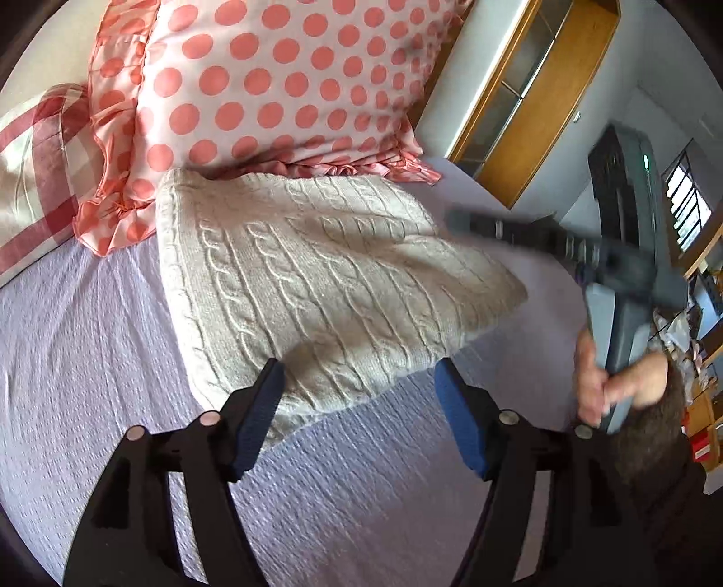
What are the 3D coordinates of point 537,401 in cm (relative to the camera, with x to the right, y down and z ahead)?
(18.4, 10.8, 22.9)

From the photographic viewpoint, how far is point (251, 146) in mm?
241

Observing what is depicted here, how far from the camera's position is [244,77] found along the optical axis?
7.17 inches

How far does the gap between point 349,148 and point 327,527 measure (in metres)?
0.400

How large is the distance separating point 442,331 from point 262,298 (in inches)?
4.18

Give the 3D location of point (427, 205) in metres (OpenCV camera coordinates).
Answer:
(0.101, -0.135, 0.388)

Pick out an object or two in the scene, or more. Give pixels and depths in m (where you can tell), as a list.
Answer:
- red checked pillow (40, 181)
- cream cable-knit sweater (325, 280)
- pink polka-dot pillow (279, 86): 0.212 m
- wooden cabinet (533, 109): 1.127 m
- lilac bedspread (90, 361)

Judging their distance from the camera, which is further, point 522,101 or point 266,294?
point 522,101

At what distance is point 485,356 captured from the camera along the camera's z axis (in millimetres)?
242

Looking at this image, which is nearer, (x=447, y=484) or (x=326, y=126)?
(x=447, y=484)

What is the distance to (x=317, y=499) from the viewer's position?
12.8 centimetres

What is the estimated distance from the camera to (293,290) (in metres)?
0.148

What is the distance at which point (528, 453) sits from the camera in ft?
0.187

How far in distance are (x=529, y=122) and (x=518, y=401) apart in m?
1.727

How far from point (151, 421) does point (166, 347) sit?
52mm

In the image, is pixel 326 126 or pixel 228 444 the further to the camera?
pixel 326 126

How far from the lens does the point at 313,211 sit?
0.751 ft

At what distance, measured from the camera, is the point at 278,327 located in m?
0.133
